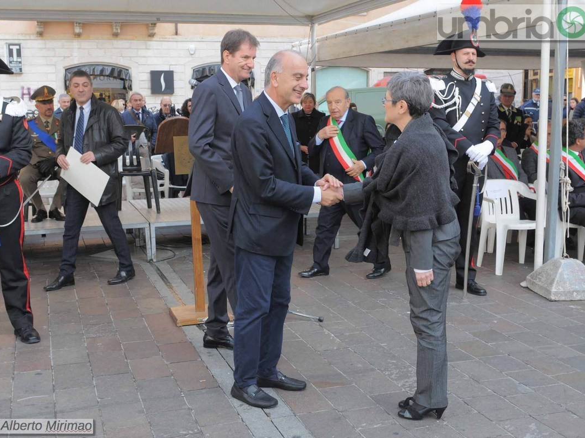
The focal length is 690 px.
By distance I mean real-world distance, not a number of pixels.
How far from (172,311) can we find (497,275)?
308 cm

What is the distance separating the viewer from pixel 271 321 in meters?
3.68

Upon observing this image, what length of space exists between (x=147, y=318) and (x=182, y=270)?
162cm

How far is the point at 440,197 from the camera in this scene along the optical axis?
3.25 meters

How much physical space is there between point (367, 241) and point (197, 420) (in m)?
1.24

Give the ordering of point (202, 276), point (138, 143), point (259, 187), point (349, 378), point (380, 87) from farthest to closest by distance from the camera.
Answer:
point (380, 87)
point (138, 143)
point (202, 276)
point (349, 378)
point (259, 187)

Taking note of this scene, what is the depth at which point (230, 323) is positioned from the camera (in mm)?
4885

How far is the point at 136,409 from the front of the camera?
3.55 meters

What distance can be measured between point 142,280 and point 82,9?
12.2 feet

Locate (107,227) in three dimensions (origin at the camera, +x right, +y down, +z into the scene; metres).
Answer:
(-1.66, 0.07, 6.18)

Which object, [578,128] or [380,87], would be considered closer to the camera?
[578,128]

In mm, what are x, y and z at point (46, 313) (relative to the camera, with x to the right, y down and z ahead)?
(-1901, 731, 5330)

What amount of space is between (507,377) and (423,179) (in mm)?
1485

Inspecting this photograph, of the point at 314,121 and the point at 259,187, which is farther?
the point at 314,121

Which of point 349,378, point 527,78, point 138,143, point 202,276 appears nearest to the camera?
point 349,378

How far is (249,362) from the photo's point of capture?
11.6ft

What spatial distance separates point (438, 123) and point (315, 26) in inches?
180

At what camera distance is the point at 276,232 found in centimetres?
338

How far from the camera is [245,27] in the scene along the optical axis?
17844 mm

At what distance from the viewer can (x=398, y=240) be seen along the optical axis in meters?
3.40

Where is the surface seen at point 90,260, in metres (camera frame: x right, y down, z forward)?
(-2.13, 0.44, 7.29)

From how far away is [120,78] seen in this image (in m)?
22.1

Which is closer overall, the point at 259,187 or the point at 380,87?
the point at 259,187
